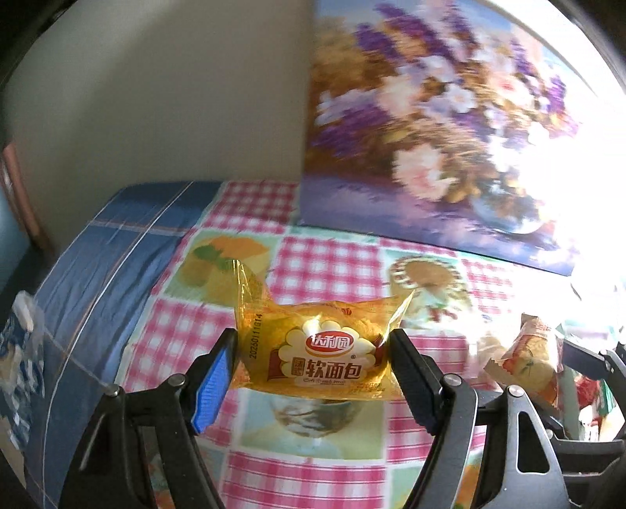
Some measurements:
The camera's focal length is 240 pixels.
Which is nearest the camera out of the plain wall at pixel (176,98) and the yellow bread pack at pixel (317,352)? the yellow bread pack
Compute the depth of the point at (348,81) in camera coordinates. about 212mm
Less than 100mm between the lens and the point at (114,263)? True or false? false
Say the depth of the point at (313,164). about 273mm
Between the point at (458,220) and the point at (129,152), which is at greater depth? the point at (129,152)
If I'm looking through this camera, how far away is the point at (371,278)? about 264mm
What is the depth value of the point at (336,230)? about 317mm
